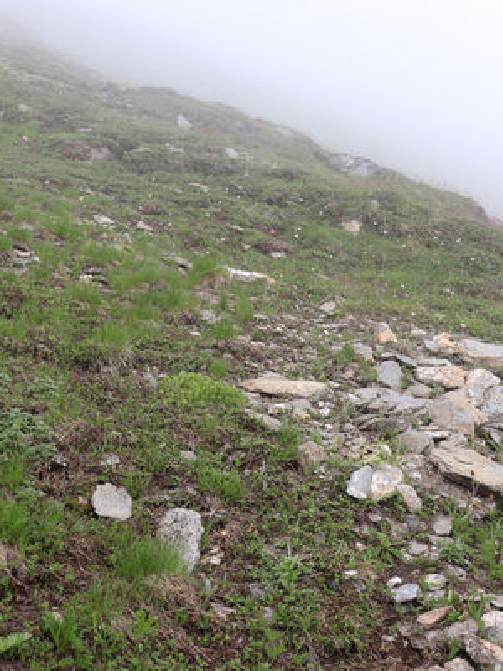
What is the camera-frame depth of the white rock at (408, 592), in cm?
454.3
